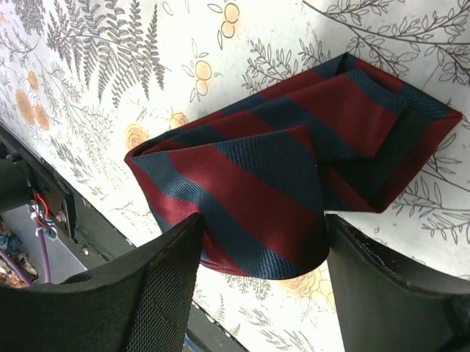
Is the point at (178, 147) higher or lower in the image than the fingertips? Higher
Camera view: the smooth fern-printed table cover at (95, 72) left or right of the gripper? Left
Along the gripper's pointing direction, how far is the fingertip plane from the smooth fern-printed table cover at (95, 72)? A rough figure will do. Approx. 0.14m
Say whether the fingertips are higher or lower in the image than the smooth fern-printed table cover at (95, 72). Lower
